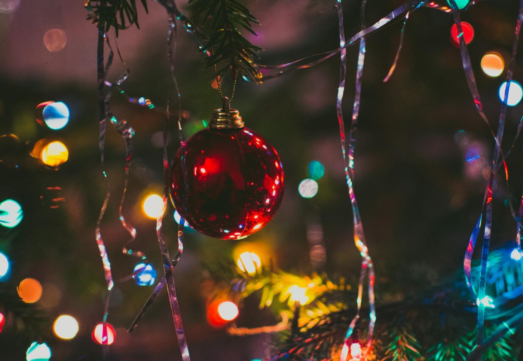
Input: From the camera's point of view, is the red christmas ornament at (227, 178) more than 6 in away?
Output: yes
Input: How far does the camera sit from the gold ornament cap? [inches] No need to be exact. Digits only.
Output: 14
Input: How far into the scene is the spot at (189, 168), counting from the camera? [inches] No need to be exact. Digits only.
Output: 14
Input: Is the separation between the spot at (191, 199) and the camera under 8 in?
Output: no
Input: How far off is the spot at (231, 128) from whoever took this picture? [inches] No need to be exact. Digits only.
Output: 14
